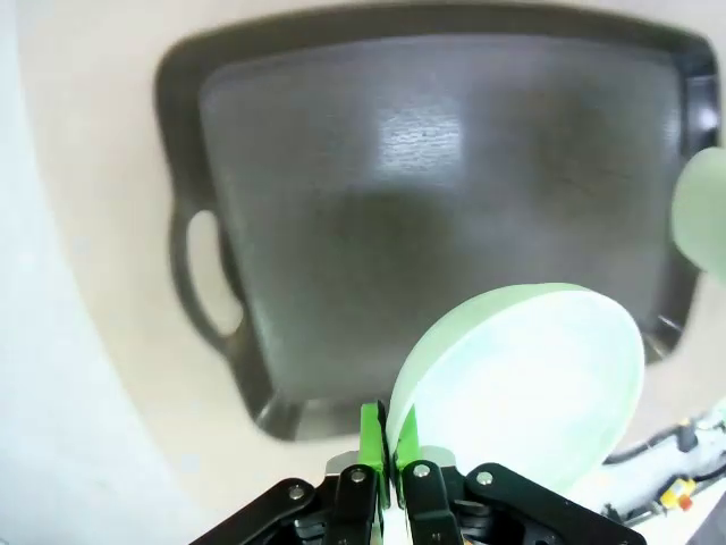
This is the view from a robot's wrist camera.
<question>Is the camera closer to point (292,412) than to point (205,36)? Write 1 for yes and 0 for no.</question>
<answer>0</answer>
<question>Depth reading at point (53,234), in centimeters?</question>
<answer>22.6</answer>
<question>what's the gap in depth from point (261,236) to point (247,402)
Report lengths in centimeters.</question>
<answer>5.6</answer>
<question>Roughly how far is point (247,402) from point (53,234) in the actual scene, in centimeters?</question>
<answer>19.4</answer>
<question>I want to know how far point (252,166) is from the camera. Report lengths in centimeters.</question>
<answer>23.3</answer>
